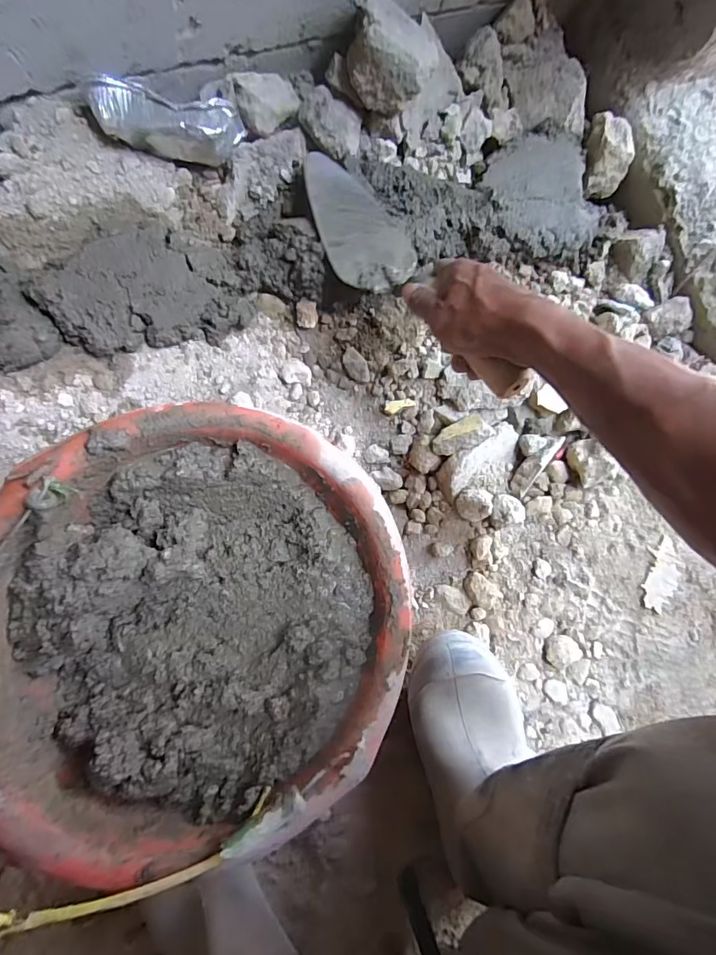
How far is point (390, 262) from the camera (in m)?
0.422
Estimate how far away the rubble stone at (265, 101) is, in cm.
49.1
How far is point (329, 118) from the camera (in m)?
0.497
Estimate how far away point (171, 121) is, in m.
0.444
